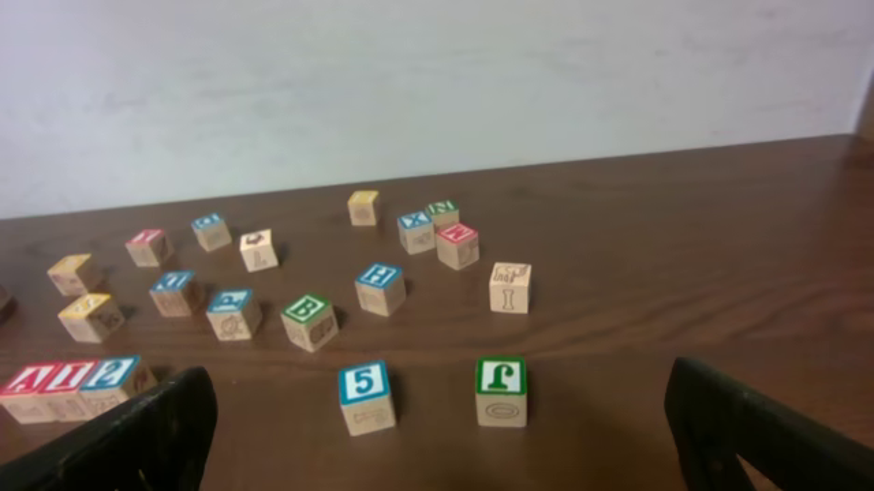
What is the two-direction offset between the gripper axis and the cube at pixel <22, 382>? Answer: left: 0.288 meters; down: 0.145 meters
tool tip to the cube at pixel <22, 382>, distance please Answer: 0.362 meters
